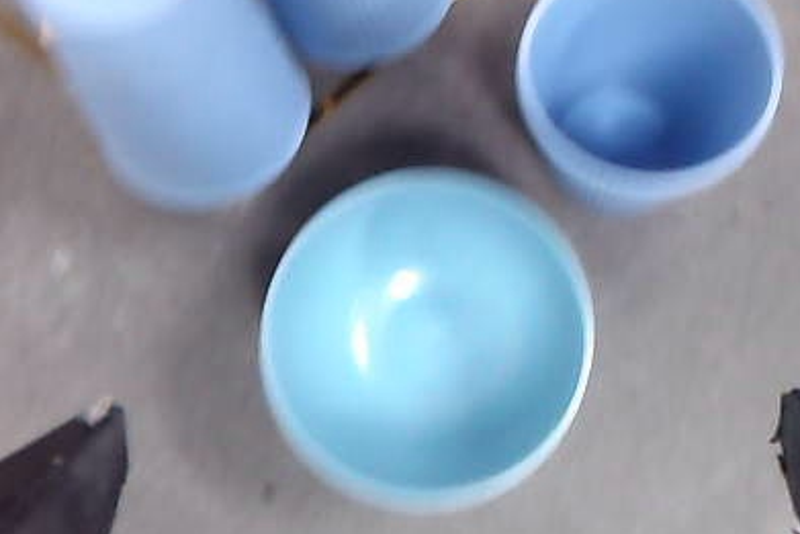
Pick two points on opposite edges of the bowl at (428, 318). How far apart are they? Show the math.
Actual size ≈ 12.0 cm
Edges: (260, 340), (592, 340)
Apparent size = 592 − 260 = 332 px
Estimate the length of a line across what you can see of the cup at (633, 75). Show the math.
Actual size ≈ 8.8 cm
Edges: (524, 117), (776, 22)
Apparent size = √((776 − 524)² + (117 − 22)²) = 269 px
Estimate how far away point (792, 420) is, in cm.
11.7
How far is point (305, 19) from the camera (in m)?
0.340
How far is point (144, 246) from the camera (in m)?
0.407
